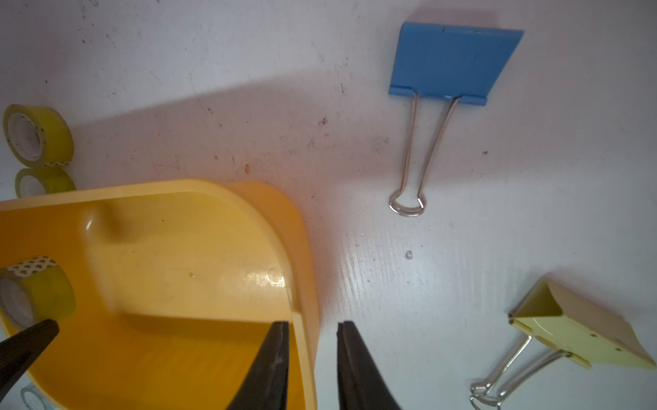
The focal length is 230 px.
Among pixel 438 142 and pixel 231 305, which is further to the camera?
pixel 231 305

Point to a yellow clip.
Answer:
(576,337)

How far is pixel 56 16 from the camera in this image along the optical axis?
178mm

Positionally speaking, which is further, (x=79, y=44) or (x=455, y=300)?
(x=79, y=44)

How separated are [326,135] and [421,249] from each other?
0.315 ft

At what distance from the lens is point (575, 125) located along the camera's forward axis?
12.1 centimetres

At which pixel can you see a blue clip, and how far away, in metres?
(451,60), 0.114 metres

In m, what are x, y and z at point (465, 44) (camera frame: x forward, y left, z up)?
(0.108, -0.069, 0.071)

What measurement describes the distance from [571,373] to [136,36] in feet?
1.219

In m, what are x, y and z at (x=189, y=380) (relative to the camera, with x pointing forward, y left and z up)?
(0.182, 0.103, -0.130)

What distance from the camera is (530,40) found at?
117 millimetres

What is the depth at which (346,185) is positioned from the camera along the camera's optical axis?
0.157 meters

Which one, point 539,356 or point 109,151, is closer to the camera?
point 539,356

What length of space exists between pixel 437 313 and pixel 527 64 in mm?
149

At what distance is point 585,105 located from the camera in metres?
0.119

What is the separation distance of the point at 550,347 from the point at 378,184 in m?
0.144

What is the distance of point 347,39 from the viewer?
136mm

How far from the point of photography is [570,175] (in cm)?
12.7

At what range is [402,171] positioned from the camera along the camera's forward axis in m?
0.146
